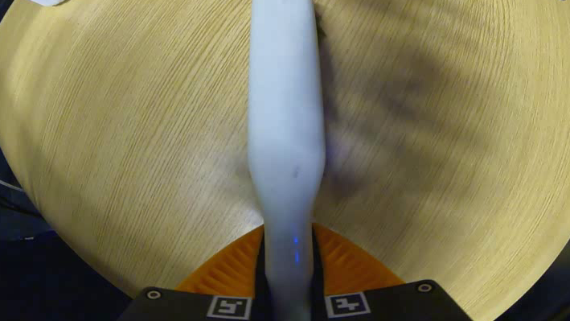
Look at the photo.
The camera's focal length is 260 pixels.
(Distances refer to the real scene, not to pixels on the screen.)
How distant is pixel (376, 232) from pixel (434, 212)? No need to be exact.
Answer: 0.05 m
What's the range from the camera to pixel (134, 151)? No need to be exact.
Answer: 0.17 m
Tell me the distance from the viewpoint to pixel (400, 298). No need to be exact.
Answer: 0.07 m
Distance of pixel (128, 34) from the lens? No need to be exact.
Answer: 0.16 m
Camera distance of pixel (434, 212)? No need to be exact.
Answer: 0.16 m
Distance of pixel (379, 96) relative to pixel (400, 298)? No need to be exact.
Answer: 0.13 m
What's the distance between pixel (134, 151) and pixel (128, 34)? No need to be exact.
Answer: 0.11 m
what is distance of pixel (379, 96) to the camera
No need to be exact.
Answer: 0.16 m
